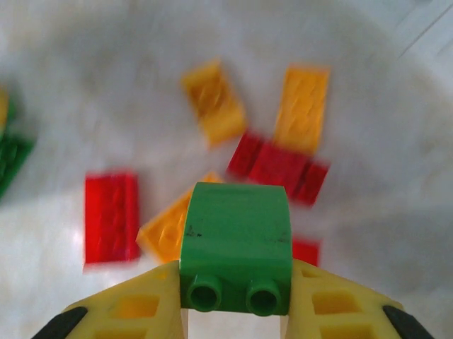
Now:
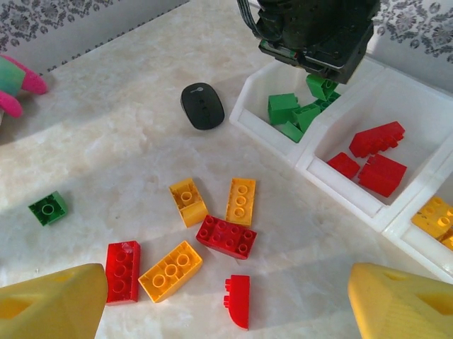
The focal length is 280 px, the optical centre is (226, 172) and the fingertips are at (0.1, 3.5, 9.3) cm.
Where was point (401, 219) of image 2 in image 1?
out of view
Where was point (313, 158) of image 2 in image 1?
out of view
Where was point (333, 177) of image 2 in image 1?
out of view
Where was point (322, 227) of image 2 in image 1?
[429, 159]
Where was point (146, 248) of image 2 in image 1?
[146, 180]
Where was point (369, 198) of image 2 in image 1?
out of view
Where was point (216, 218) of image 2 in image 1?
[261, 138]
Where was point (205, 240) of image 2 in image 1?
[244, 174]
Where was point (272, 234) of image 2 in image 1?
[348, 164]
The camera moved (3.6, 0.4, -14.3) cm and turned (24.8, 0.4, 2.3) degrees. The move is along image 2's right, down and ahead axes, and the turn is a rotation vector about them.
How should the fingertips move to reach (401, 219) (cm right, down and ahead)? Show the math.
In image 1: out of view, so can't triangulate
Depth by eye ≈ 28.2 cm
Right of the camera ≈ 17.9 cm
Down from the camera ≈ 4.9 cm
From the fingertips = (right, down, depth) - fingertips = (17.9, 4.9, 28.2) - (0.1, 3.5, 9.3) = (17.8, 1.4, 18.9) cm
Between the fingers? no
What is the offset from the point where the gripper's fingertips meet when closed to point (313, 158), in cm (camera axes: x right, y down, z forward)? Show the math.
In image 1: out of view, so can't triangulate
Depth by eye ≈ 33.3 cm
Right of the camera = (x - centre x) × depth / focal length = (313 - 226) × 33.3 / 280 = 10.3 cm
Down from the camera = (y - centre y) × depth / focal length = (158 - 172) × 33.3 / 280 = -1.7 cm
From the fingertips = (right, down, depth) - fingertips = (10.3, -1.7, 33.3) - (0.1, 3.5, 9.3) = (10.2, -5.2, 24.0) cm
Between the fingers? no
